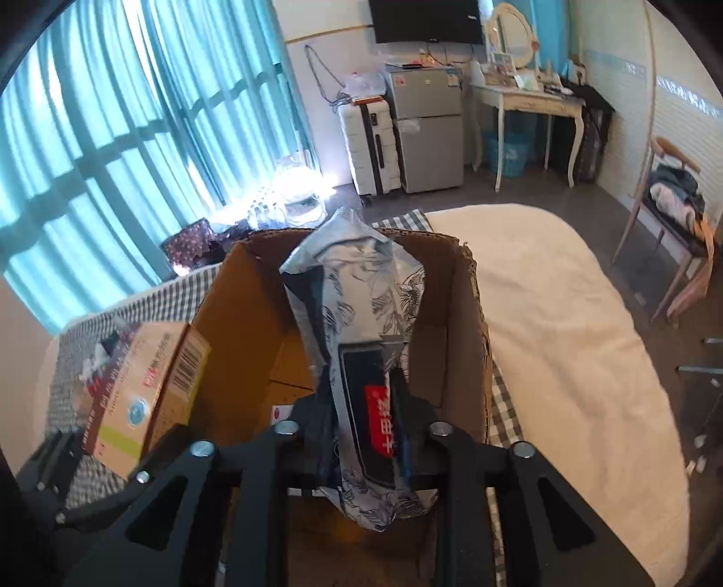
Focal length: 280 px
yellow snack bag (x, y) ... Not in frame.
the soft packet seen at (x=362, y=325) camera distance (millimetres) ... 89
